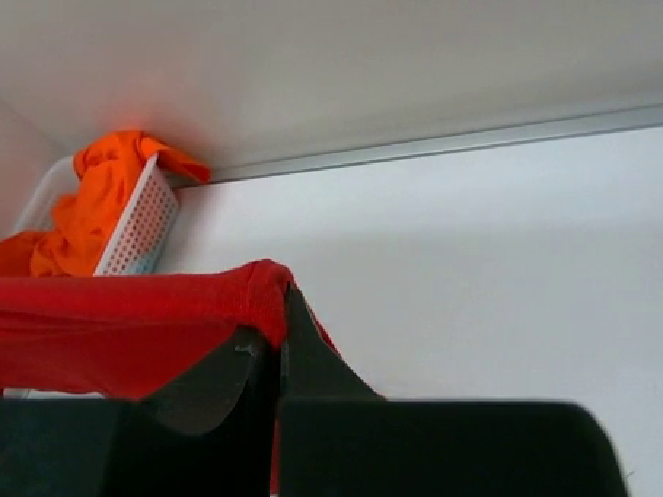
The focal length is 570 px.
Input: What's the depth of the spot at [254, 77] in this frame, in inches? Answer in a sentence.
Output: The spot at [254, 77] is at a depth of 26.0 inches.
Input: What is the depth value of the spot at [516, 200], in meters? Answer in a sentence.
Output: Seen from the camera, the spot at [516, 200] lies at a depth of 0.580 meters.
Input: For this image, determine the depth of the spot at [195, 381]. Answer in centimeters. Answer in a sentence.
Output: The z-distance from the camera to the spot at [195, 381] is 8.7 centimeters.
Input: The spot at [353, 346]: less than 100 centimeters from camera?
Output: Yep.
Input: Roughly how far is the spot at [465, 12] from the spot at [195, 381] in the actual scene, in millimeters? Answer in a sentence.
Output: The spot at [195, 381] lies at a distance from the spot at [465, 12] of about 514 millimeters.
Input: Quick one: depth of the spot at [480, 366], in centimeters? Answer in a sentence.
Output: Seen from the camera, the spot at [480, 366] lies at a depth of 51.2 centimeters.
